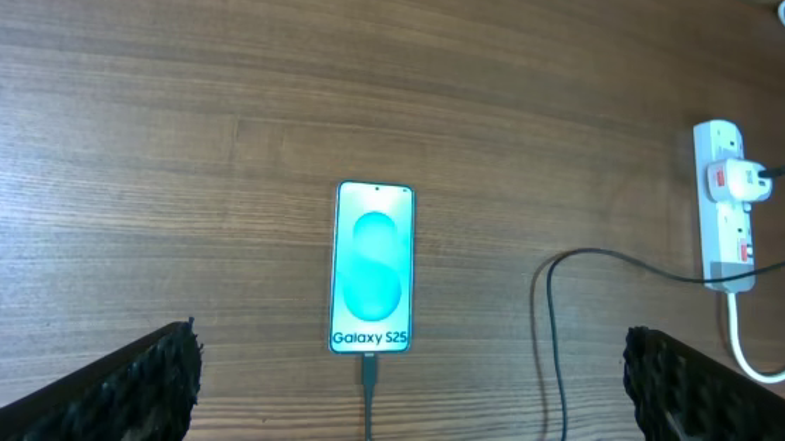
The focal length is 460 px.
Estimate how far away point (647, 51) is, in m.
0.571
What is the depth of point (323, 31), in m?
0.429
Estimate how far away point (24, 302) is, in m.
0.318
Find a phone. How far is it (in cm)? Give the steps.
Position in the image: (371, 292)
Edges: (369, 350), (374, 183)
Apparent size = √((374 - 369)² + (350 - 183)²) = 167 px
Actual size ≈ 14.4 cm
Distance from the camera = focal length × actual size / apparent size = 460 × 14.4 / 167 = 39.7 cm
